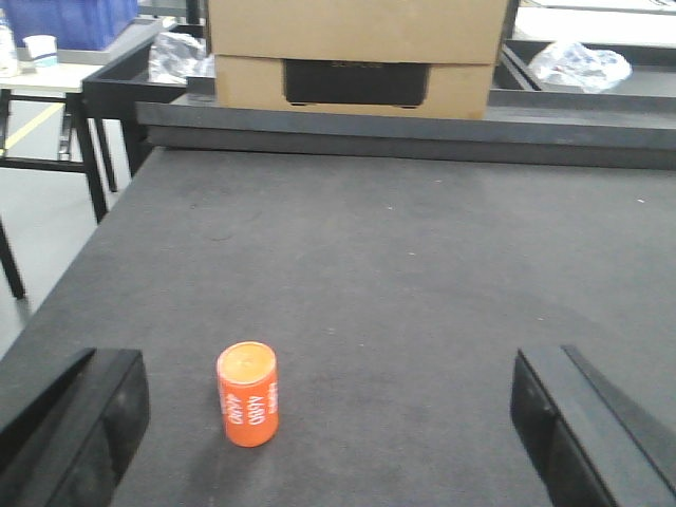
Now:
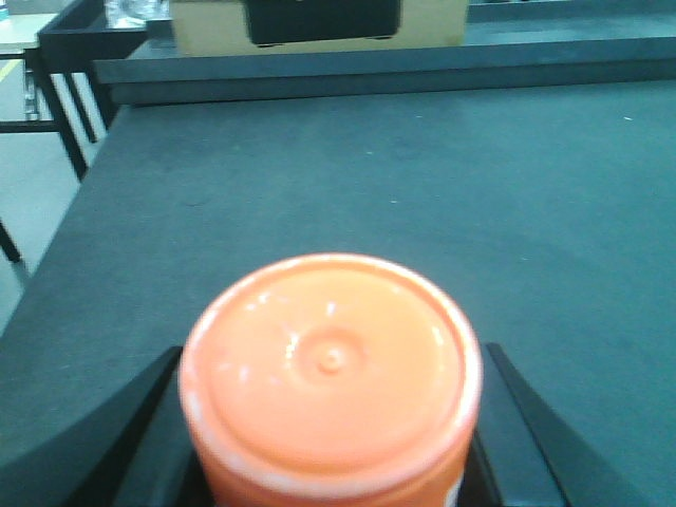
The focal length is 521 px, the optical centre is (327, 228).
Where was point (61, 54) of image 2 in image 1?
[101, 101]
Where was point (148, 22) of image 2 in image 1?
[188, 78]
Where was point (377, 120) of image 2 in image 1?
[398, 181]
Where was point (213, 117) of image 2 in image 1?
[242, 165]
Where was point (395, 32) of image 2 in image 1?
[420, 103]
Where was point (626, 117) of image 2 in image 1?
[640, 200]
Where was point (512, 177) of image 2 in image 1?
[529, 243]
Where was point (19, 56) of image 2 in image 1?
[61, 100]
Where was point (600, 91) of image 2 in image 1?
[614, 174]
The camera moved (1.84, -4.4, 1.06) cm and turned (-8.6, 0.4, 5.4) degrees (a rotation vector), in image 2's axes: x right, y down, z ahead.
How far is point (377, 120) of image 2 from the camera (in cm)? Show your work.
Match in image 1: (398, 181)
Lens distortion: small
With the camera's turn undone = (398, 181) rotated by (8.6, -0.4, -5.4) degrees = (388, 94)
Parallax in y = 94 - 120 = -26 px
Pixels from centre = 94 - 228 = -134 px
Depth = (focal length * move down - pixels from centre * move ahead) / parallax = (521 * (-4.4) - (-134) * 1.06) / (-26) = (-2292.4 - (-142.04)) / (-26) = -2150.36 / (-26) = 82.7 cm
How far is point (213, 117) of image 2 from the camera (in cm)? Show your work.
Match in image 1: (242, 165)
Lens distortion: small
With the camera's turn undone = (242, 165) rotated by (8.6, -0.4, -5.4) degrees = (226, 92)
Parallax in y = 92 - 117 = -25 px
Pixels from centre = 92 - 228 = -136 px
Depth = (focal length * move down - pixels from centre * move ahead) / parallax = (521 * (-4.4) - (-136) * 1.06) / (-25) = (-2292.4 - (-144.16)) / (-25) = -2148.24 / (-25) = 85.9 cm
